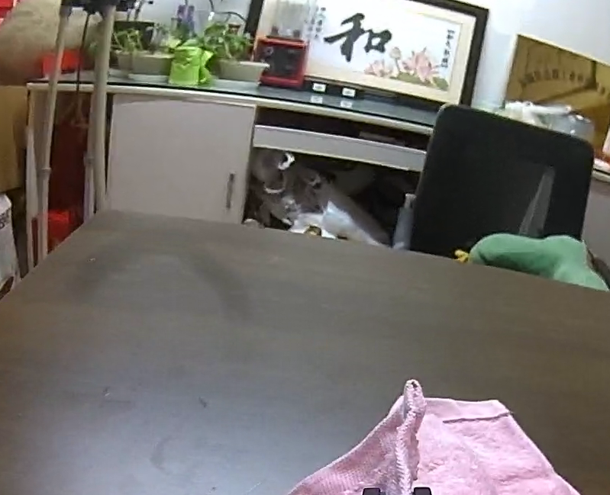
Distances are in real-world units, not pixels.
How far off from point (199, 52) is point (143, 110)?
0.731ft

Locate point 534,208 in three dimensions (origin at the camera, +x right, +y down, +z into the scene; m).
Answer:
(0.587, -0.117, 1.402)

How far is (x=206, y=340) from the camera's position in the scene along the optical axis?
0.41 metres

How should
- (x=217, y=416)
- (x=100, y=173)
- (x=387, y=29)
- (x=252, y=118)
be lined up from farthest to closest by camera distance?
(x=387, y=29), (x=252, y=118), (x=100, y=173), (x=217, y=416)

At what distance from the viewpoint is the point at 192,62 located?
61.16 inches

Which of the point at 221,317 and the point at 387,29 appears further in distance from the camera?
the point at 387,29

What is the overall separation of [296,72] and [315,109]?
328 mm

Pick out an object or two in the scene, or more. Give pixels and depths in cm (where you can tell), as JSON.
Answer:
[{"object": "green cushion", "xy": [533, 259]}, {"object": "pink towel", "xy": [487, 461]}, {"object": "dark wooden table", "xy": [159, 370], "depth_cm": 36.2}, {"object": "black chair", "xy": [502, 179], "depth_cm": 140.3}]

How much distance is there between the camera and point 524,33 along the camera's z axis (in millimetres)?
1996

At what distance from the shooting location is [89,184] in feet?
5.05

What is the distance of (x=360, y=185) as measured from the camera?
5.939 feet

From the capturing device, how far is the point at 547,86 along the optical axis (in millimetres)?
2024

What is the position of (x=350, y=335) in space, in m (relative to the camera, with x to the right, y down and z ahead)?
(0.036, 0.070, 0.444)

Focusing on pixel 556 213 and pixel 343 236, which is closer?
pixel 556 213

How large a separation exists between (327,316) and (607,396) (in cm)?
24.4

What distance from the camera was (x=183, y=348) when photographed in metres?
0.39

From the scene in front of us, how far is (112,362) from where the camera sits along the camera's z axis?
363 millimetres

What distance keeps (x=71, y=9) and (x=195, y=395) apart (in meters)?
1.26
